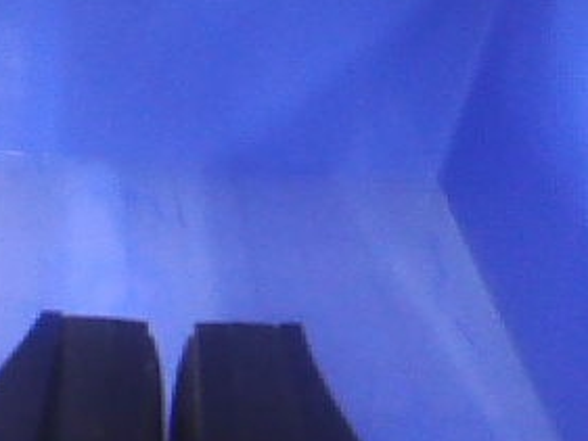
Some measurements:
depth to point column 153, row 258 ... 51.8 cm
spatial distance point column 153, row 258 to point column 105, row 172 ... 7.3 cm
point column 51, row 431 depth ... 9.1 cm
nearer the camera, point column 264, row 366 or point column 350, row 28 ... point column 264, row 366
d(point column 68, row 147, point column 350, row 28) ... 16.6 cm
point column 51, row 431 ↔ point column 555, row 101 distance ... 43.2 cm
point column 555, row 101 depth ... 49.3 cm
lens-to-point column 68, row 147 distance ... 55.8 cm
